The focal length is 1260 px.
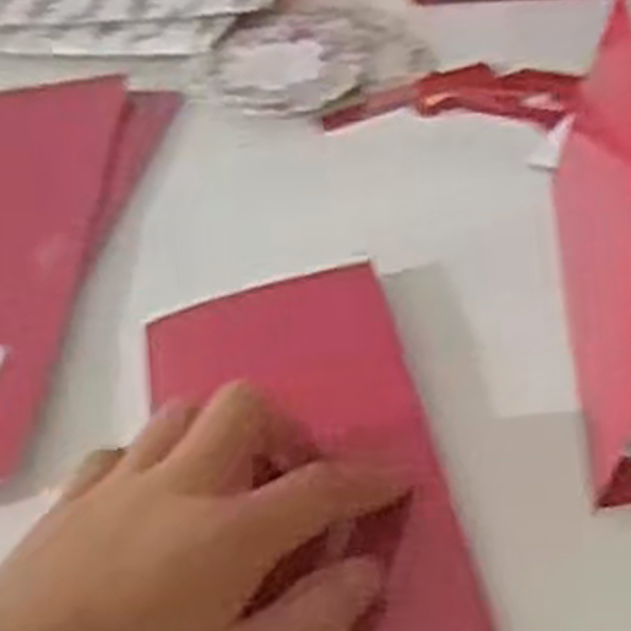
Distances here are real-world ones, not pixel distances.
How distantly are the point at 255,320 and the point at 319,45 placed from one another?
199mm

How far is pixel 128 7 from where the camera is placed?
639 mm

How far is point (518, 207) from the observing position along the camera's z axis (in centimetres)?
48.5

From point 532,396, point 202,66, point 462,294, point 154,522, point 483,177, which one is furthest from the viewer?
point 202,66

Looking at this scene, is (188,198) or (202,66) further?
(202,66)

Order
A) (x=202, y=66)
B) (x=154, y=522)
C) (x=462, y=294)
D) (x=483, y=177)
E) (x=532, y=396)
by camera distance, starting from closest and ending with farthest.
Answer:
(x=154, y=522) < (x=532, y=396) < (x=462, y=294) < (x=483, y=177) < (x=202, y=66)

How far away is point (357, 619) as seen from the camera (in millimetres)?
319

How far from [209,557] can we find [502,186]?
0.799 feet

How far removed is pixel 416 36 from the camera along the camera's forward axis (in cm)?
61.5

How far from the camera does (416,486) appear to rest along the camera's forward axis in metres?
0.37

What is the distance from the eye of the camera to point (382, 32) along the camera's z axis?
0.62 m

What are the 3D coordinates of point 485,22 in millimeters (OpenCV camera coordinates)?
(83, -142, 619)

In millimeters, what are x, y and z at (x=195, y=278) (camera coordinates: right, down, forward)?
(-44, -13, 469)

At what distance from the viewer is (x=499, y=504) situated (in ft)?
1.18

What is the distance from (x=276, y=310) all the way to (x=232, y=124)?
0.443ft

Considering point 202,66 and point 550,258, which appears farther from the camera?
point 202,66

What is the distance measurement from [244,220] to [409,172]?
7.0 cm

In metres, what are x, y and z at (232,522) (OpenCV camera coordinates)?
(-0.020, 0.051, 0.310)

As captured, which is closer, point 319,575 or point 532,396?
point 319,575

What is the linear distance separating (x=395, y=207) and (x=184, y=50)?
0.16m

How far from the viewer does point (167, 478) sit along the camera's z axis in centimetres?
31.2

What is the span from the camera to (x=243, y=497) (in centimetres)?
31.7

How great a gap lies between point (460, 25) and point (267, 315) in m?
0.25
